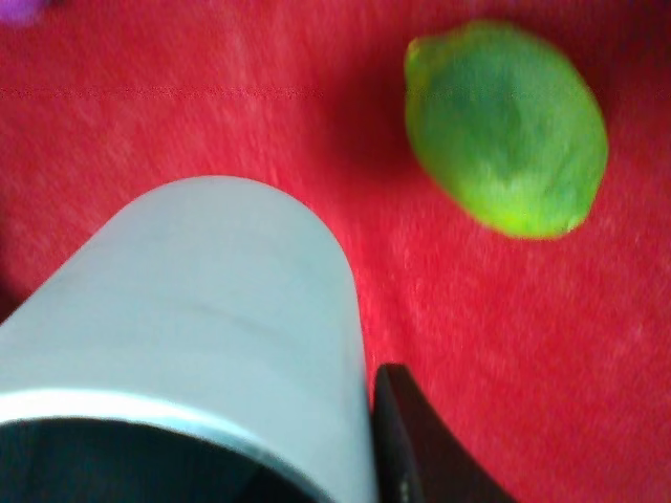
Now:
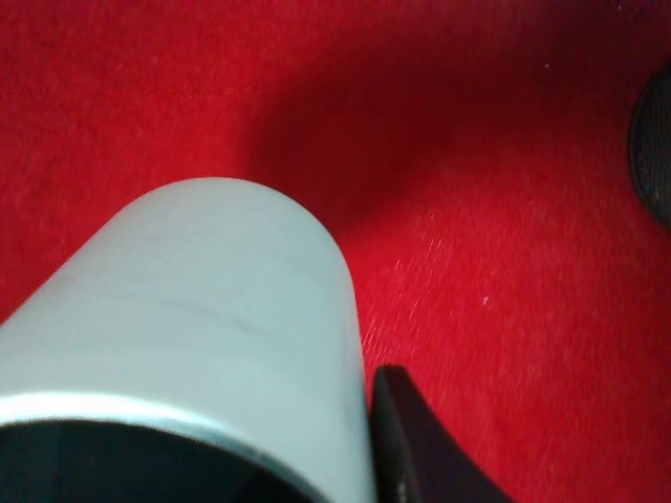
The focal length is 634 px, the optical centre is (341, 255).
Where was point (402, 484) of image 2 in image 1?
on the gripper
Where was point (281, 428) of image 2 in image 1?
moved
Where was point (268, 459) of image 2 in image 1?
on the gripper
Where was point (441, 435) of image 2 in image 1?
on the gripper
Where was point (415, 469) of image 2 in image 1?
on the gripper
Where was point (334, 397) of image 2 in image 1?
moved
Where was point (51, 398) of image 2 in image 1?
on the gripper
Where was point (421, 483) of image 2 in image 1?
on the gripper
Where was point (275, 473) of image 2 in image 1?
on the gripper
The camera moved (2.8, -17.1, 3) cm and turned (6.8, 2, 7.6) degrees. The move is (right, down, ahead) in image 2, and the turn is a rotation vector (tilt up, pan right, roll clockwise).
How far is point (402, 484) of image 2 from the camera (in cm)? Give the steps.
Same point in image 1: it moves with the camera, so can't triangulate
Depth: about 9.0 cm
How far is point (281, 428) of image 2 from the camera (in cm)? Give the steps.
Same point in image 1: it moved, so can't triangulate
Depth: about 8.5 cm
